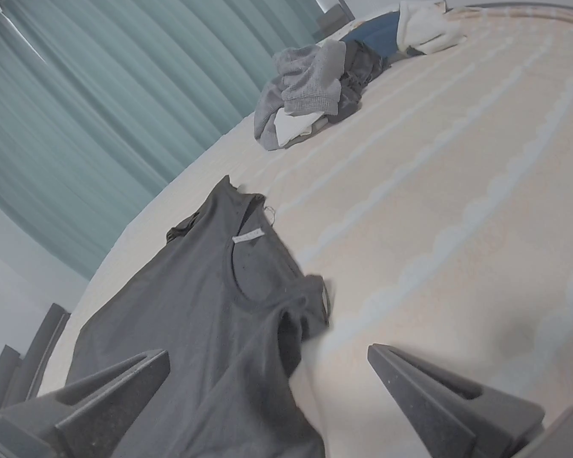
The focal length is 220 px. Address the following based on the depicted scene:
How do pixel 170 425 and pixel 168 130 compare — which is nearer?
pixel 170 425

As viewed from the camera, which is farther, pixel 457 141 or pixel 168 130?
pixel 168 130

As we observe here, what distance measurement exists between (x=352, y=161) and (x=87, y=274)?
117.25 inches

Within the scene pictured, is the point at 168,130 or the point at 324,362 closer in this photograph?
the point at 324,362

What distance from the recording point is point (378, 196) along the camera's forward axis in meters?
0.182

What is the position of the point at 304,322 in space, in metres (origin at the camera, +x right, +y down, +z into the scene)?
(0.012, 0.058, 0.132)

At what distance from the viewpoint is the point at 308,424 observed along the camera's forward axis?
3.65 inches

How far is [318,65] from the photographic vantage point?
0.315 metres

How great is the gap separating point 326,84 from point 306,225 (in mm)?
248

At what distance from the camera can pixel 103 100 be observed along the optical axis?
3.773 ft

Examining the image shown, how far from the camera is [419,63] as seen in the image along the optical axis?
335mm

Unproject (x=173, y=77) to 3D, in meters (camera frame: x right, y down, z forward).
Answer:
(-0.745, -1.056, 1.229)

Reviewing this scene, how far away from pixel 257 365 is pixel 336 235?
0.115m

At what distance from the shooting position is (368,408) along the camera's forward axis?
8.6cm

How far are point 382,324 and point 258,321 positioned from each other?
0.284ft

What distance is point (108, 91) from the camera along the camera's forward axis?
44.60 inches

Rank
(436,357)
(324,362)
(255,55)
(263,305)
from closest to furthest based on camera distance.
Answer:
1. (436,357)
2. (324,362)
3. (263,305)
4. (255,55)

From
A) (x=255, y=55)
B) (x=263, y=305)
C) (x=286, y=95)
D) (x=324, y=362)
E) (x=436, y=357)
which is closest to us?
(x=436, y=357)

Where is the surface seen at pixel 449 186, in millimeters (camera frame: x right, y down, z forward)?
(121, -32, 144)

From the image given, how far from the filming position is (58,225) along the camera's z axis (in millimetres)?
1521

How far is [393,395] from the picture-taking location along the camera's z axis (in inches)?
2.78

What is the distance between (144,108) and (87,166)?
2.345 ft

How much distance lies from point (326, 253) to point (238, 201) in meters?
0.171
